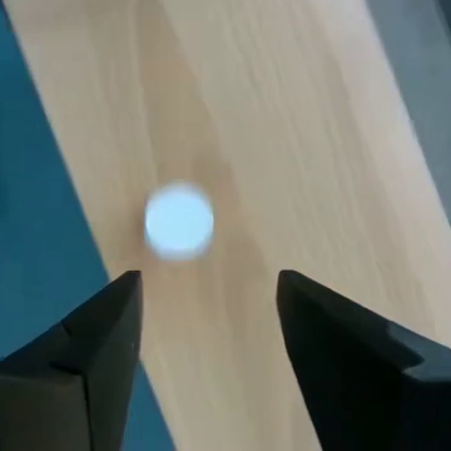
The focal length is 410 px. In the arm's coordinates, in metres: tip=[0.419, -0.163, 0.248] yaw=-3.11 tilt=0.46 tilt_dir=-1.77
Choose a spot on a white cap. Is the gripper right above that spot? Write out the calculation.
White cap: pixel (179, 222)
Going straight down, the gripper lands at: (179, 275)
Error right in the image ≈ 0.000 m
Error up in the image ≈ 0.027 m
Image right, in the arm's axes = (cos(yaw), sin(yaw)) = (cos(-3.11), sin(-3.11)) = (-1.000, -0.032)
Image up, in the arm's axes = (-sin(yaw), cos(yaw)) = (0.032, -1.000)
Move = error right × image right + error up × image up = 0.000 × (-1.000, -0.032) + 0.027 × (0.032, -1.000) = (0.001, -0.027) m
New position = tip + move = (0.419, -0.163) + (0.001, -0.027) = (0.420, -0.190) m
Length of the move = √(0.001² + (-0.027)²) = 0.027 m
Lined up (within 0.02 m)? 0.027 ≥ 0.02, so no
